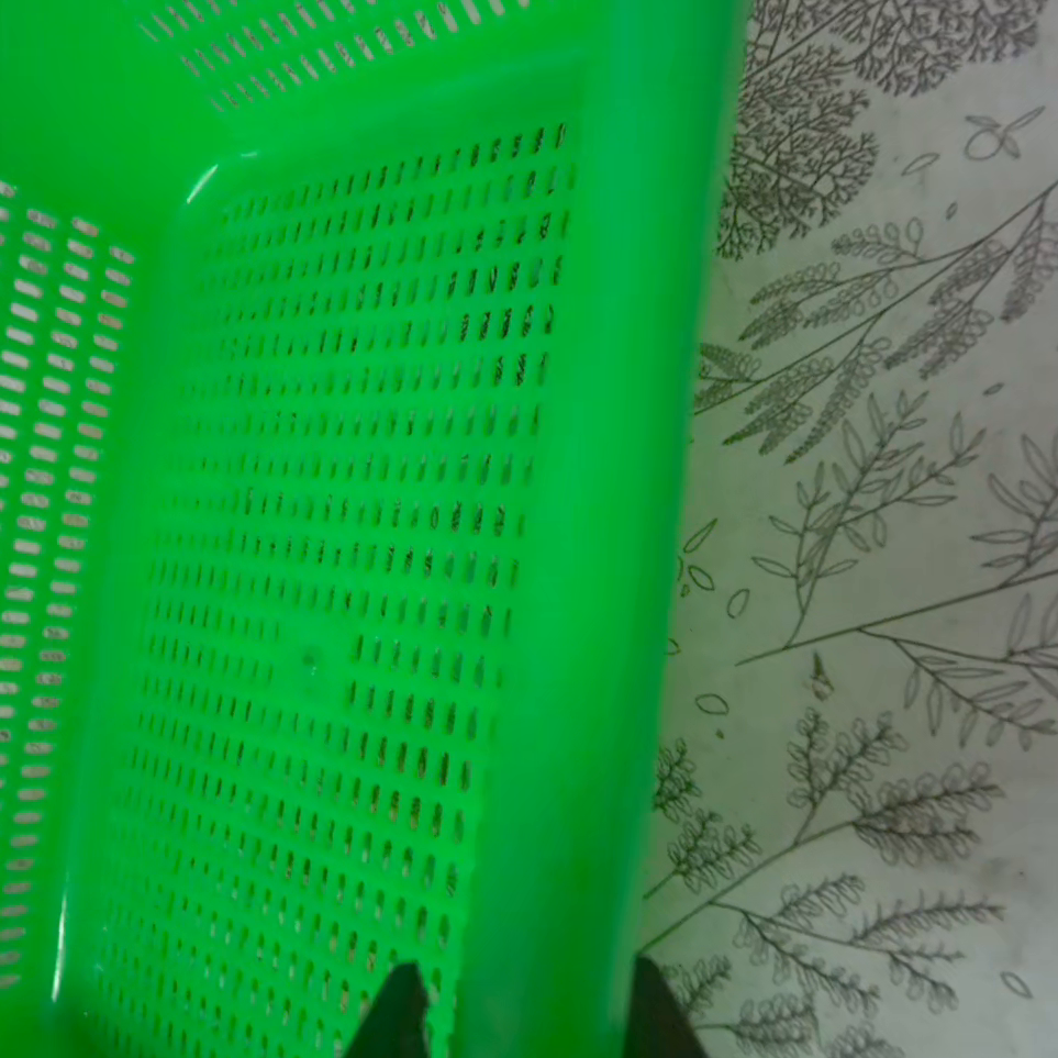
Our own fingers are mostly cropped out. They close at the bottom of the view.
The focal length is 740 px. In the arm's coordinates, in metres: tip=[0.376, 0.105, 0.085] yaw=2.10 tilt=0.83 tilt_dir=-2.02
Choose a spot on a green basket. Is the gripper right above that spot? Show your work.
Green basket: at (280, 514)
Going straight down, the gripper lands at: (692, 901)
Offset right in the image ≈ -0.115 m
Offset up in the image ≈ 0.092 m
Image right, in the arm's axes = (cos(yaw), sin(yaw)) = (cos(2.10), sin(2.10)) = (-0.505, 0.863)
Image up, in the arm's axes = (-sin(yaw), cos(yaw)) = (-0.863, -0.505)
Move = offset right · image right + offset up · image up = -0.115 · (-0.505, 0.863) + 0.092 · (-0.863, -0.505) = (-0.021, -0.146) m
Goal = tip + move = (0.376, 0.105) + (-0.021, -0.146) = (0.355, -0.041) m
Length of the move = √((-0.021)² + (-0.146)²) = 0.148 m
Lined up (within 0.02 m)? 0.148 ≥ 0.02, so no
